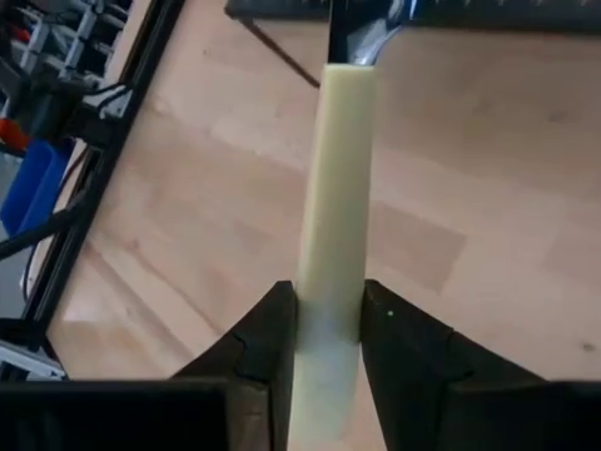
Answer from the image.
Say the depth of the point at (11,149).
Close to 239.8 centimeters.

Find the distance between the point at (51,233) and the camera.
About 64.3 centimeters from the camera.

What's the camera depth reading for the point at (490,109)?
Roughly 31.9 centimeters from the viewpoint.

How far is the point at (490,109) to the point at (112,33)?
I get 229.6 centimeters.

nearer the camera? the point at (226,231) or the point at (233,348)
I'd say the point at (233,348).

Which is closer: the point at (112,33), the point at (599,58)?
The point at (599,58) is closer to the camera.

